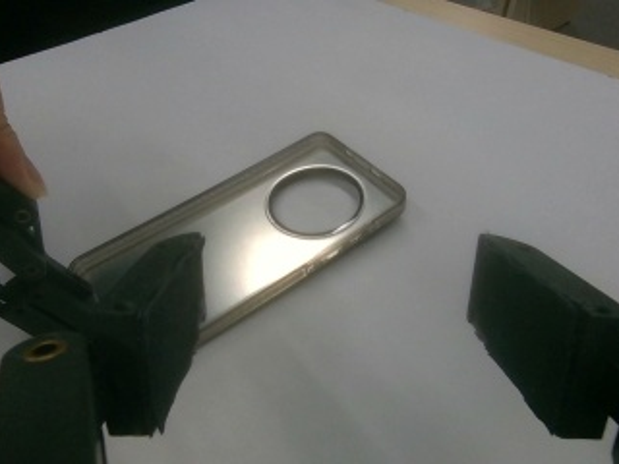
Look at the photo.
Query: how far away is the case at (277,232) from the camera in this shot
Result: It's about 22.9 centimeters away.
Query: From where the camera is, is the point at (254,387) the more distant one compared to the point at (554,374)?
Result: Yes.
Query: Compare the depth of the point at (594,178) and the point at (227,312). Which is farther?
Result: It's the point at (594,178).
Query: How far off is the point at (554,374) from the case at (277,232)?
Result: That's roughly 16.8 centimeters.
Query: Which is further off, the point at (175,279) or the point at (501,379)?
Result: I think the point at (501,379).
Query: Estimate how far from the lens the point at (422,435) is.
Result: I'd estimate 15.8 centimeters.
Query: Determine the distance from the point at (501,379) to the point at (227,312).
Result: Estimated: 12.1 centimeters.
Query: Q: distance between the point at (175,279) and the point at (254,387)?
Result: Straight line: 11.0 centimeters.
